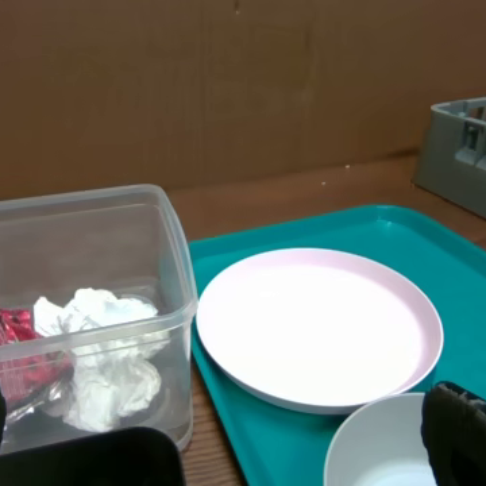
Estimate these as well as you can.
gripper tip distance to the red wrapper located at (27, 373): 6.3 inches
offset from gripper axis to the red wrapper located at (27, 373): left: 3.7 inches and down: 3.3 inches
